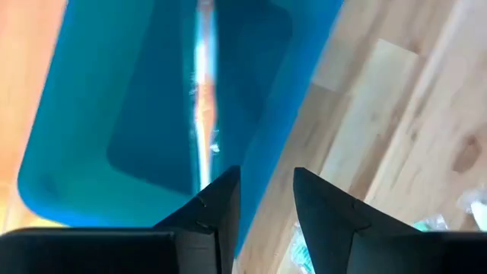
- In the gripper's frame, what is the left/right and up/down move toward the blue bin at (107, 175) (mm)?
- It's 117 millimetres to the left and 35 millimetres down in the gripper's frame.
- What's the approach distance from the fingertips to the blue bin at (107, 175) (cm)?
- 7.1 centimetres in the pointing direction.
